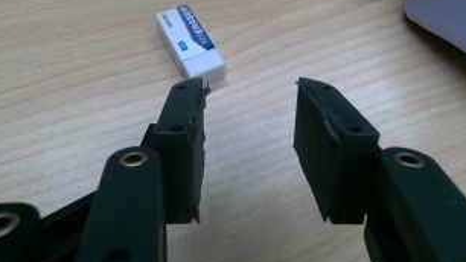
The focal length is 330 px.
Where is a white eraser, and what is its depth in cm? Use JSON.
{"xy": [183, 34], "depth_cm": 15.4}
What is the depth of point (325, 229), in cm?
11.7
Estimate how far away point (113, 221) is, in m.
0.053
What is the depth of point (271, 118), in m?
0.143
